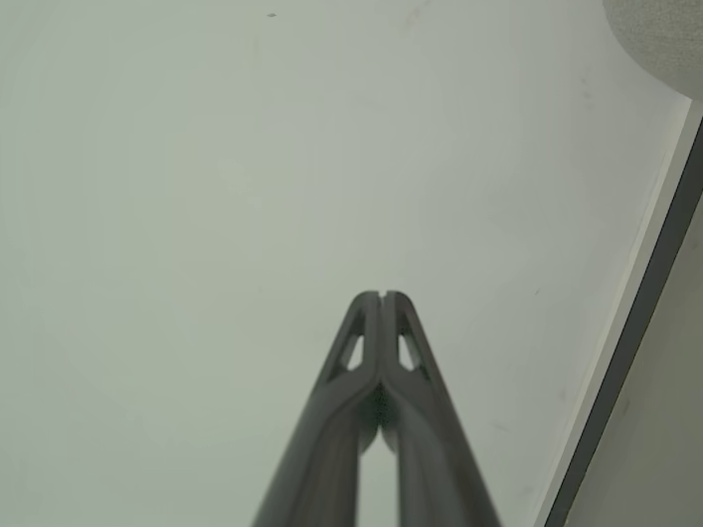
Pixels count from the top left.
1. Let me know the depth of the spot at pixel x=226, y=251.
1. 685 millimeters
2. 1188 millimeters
1.
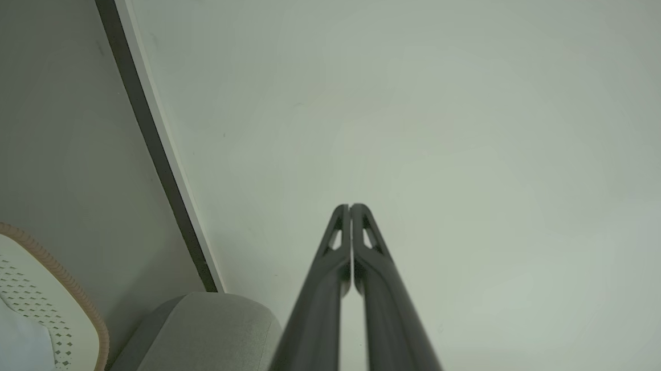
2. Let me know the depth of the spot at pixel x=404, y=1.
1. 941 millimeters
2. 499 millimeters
2.
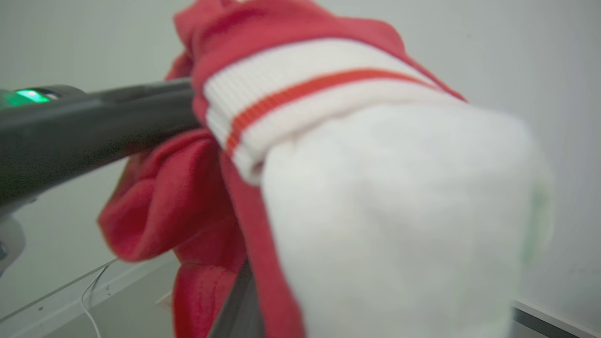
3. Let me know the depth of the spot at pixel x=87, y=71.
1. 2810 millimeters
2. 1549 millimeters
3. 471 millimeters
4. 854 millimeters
3.
